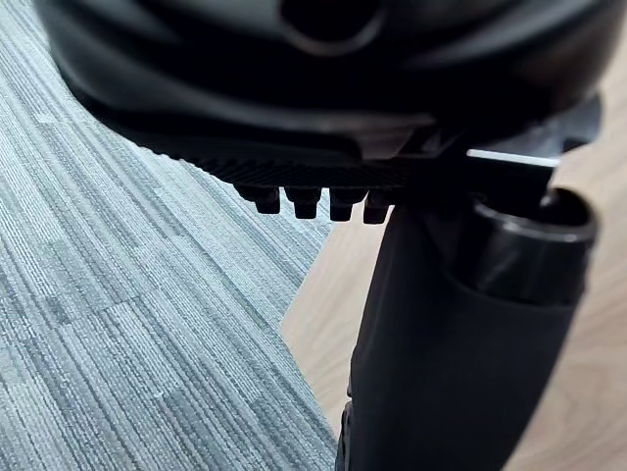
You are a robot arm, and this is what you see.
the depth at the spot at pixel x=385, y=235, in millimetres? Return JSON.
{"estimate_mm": 76}
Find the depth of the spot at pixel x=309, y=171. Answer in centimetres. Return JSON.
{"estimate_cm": 6.3}
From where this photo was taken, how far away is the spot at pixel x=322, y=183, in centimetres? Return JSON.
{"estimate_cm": 7.3}
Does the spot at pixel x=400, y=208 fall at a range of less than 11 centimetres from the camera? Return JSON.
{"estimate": true}
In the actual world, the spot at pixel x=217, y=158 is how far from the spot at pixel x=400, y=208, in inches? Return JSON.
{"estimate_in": 1.5}
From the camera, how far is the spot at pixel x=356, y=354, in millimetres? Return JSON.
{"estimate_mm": 84}
